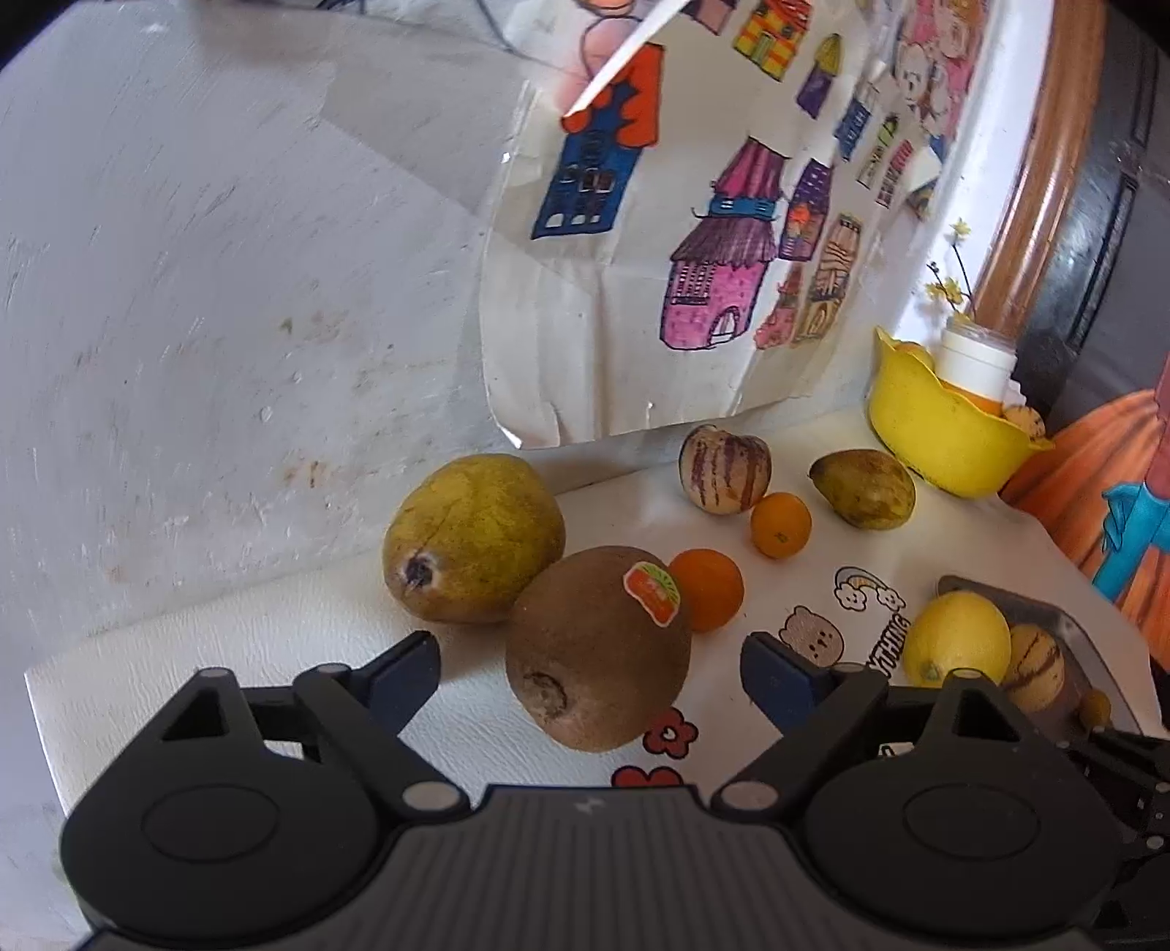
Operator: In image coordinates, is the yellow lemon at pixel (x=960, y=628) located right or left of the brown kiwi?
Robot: right
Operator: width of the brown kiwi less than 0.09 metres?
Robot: Yes.
